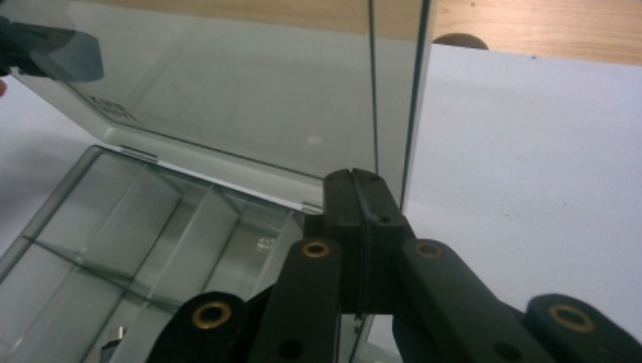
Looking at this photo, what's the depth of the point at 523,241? 7.0 inches.
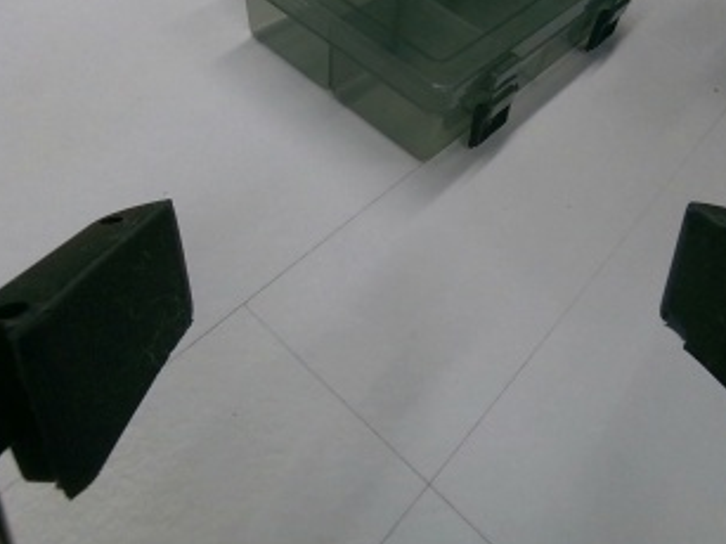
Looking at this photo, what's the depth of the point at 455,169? 9.5 inches.
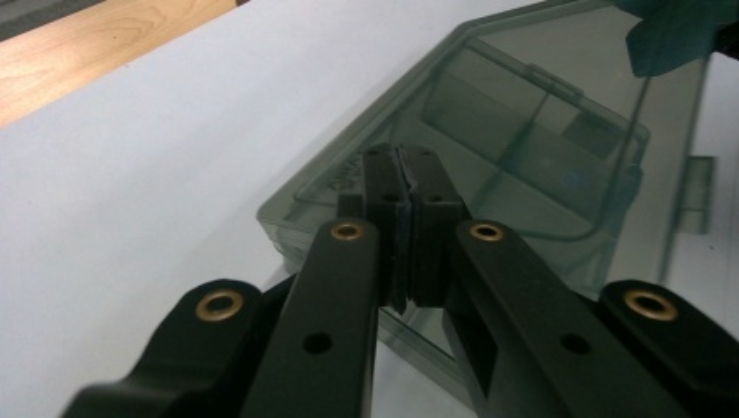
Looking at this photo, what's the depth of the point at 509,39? 13.5 inches.
